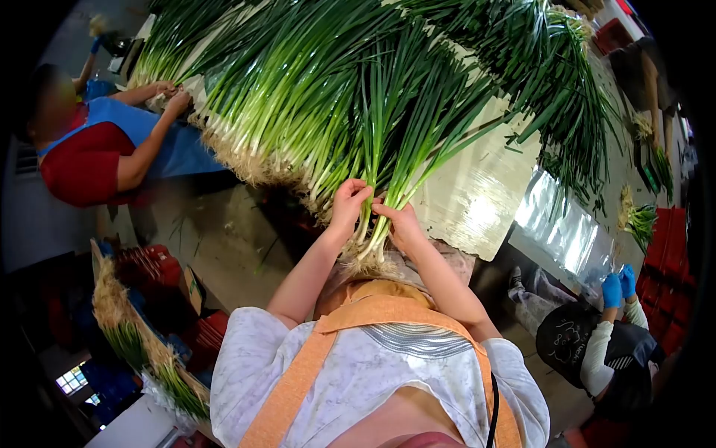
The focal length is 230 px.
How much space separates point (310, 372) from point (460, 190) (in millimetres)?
527

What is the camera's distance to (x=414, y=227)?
1.373 ft

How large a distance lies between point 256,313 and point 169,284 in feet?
6.391

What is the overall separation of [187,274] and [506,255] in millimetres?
2512

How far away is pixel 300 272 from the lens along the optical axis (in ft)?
1.281

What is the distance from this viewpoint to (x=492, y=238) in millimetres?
538

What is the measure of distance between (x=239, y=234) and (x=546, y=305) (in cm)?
201.3

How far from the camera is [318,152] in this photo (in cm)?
55.4

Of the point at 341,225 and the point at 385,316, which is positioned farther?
the point at 341,225

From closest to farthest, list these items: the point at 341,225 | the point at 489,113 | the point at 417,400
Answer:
the point at 417,400 → the point at 341,225 → the point at 489,113

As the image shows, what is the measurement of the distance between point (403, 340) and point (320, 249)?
226mm

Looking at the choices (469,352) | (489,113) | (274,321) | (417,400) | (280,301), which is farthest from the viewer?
(489,113)

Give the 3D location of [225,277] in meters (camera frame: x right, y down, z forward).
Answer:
(-1.040, 0.453, 1.640)

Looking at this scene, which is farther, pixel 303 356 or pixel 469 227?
pixel 469 227

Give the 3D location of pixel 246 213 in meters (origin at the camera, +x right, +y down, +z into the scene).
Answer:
(-0.730, -0.061, 1.463)

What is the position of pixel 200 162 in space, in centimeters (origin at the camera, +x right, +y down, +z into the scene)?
(-63.7, -25.0, 78.9)

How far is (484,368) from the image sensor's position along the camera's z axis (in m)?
0.195

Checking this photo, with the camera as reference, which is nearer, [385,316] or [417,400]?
[417,400]

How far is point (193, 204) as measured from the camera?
5.234 ft

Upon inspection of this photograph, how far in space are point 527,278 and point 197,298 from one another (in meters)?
2.524

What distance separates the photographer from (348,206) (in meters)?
0.423

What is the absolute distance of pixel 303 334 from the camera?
0.259 m

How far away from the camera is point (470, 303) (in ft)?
1.179
